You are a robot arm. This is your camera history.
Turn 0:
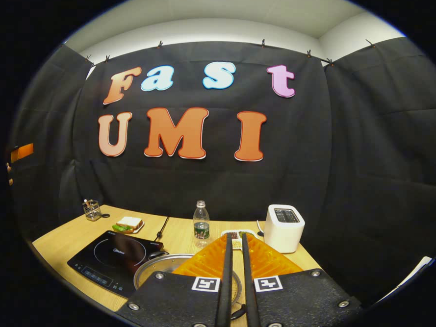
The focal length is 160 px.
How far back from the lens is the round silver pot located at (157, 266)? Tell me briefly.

It's about 340 mm away.

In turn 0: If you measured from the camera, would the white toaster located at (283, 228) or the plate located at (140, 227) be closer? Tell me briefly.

The white toaster is nearer the lens.

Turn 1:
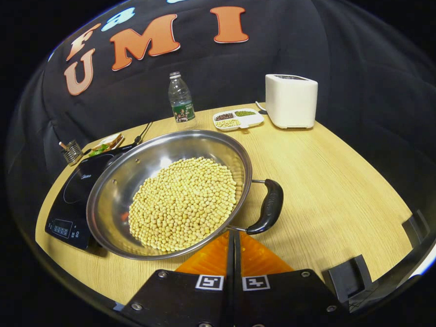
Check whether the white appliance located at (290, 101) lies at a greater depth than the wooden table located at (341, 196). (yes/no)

Yes

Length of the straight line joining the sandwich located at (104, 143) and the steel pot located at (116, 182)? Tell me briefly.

Just about 377 mm.

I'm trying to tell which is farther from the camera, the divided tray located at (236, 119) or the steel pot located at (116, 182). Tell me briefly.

the divided tray

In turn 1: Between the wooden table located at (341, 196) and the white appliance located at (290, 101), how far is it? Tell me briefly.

Somewhere around 297 mm.

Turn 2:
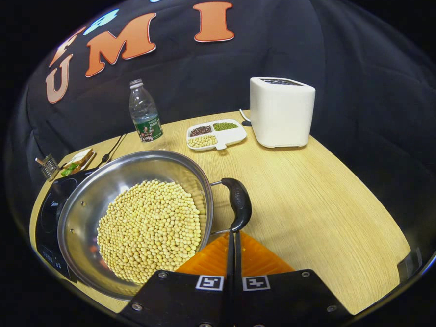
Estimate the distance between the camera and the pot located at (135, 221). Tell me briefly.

Roughly 215 mm from the viewpoint.

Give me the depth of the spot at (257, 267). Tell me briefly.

About 76 mm.

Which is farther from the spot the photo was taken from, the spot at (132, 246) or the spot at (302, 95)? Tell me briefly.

The spot at (302, 95).

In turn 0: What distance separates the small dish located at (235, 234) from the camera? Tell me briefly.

628 mm, roughly.

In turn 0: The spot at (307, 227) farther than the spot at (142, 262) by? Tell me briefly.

About 500 mm.

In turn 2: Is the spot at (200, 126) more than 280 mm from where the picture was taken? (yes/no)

Yes

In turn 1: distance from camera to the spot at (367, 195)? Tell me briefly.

That's 182 mm.

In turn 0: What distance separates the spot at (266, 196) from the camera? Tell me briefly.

About 903 mm from the camera.

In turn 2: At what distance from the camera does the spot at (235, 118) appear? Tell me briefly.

Roughly 530 mm from the viewpoint.

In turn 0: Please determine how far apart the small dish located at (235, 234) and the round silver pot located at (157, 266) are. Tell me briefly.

About 390 mm apart.

